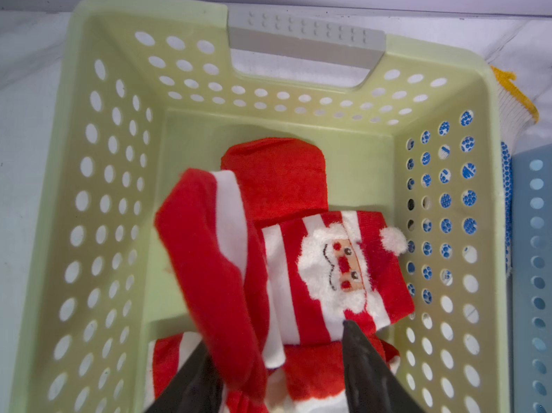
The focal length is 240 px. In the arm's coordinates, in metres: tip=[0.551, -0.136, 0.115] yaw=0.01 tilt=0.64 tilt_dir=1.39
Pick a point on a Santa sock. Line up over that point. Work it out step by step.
Santa sock: pixel (336, 270)
Going straight down, the gripper lands at: (278, 305)
Offset right in the picture ≈ 0.039 m
Offset up in the picture ≈ 0.017 m
Picture right, in the arm's axes = (cos(yaw), sin(yaw)) = (cos(0.01), sin(0.01)) = (1.000, 0.010)
Picture up, in the arm's axes = (-sin(yaw), cos(yaw)) = (-0.010, 1.000)
Move = offset right × picture right + offset up × picture up = 0.039 × (1.000, 0.010) + 0.017 × (-0.010, 1.000) = (0.039, 0.017) m
New position = tip + move = (0.551, -0.136) + (0.039, 0.017) = (0.590, -0.119) m
Distance to move = √(0.039² + 0.017²) = 0.043 m
Lined up already (within 0.02 m)? 0.043 ≥ 0.02, so no
